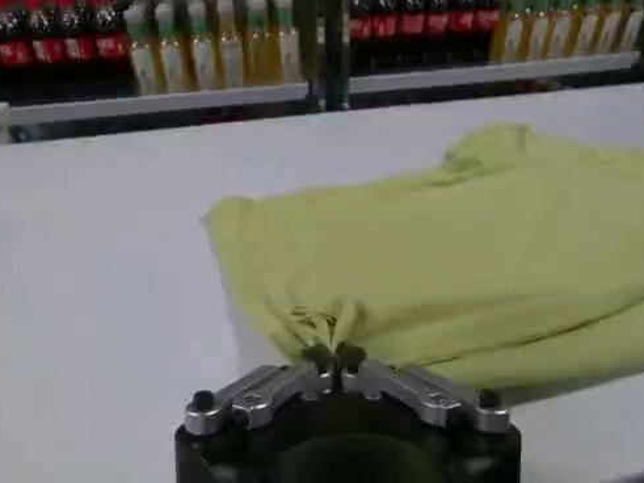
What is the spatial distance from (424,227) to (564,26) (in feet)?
3.838

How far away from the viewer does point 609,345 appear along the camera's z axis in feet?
0.867

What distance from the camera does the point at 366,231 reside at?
0.377m

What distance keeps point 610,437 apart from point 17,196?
550 millimetres

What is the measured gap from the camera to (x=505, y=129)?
557 mm

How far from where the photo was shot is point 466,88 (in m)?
1.433

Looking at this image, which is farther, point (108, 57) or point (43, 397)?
point (108, 57)

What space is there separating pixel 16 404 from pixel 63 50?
1.021 meters

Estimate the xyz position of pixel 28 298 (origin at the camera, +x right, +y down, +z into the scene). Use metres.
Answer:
(-0.218, 0.042, 0.311)

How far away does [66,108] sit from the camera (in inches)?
40.15

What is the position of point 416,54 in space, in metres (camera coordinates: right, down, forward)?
(0.254, -0.504, 1.181)

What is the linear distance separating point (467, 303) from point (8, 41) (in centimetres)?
115.6

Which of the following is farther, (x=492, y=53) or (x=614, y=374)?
(x=492, y=53)

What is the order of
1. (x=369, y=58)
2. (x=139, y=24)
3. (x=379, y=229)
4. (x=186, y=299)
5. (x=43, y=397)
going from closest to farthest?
(x=43, y=397), (x=186, y=299), (x=379, y=229), (x=139, y=24), (x=369, y=58)

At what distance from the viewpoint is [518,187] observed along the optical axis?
435 mm

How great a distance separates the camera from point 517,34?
3.942 ft

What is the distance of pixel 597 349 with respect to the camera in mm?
262

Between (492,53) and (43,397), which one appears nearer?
(43,397)

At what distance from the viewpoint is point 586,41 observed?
1250 millimetres

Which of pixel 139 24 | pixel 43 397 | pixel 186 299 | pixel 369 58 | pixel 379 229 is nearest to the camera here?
pixel 43 397

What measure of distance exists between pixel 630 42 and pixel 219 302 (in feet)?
4.929

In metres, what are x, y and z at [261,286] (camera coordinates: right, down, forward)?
(-0.044, 0.033, 0.311)

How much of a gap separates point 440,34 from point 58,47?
37.35 inches
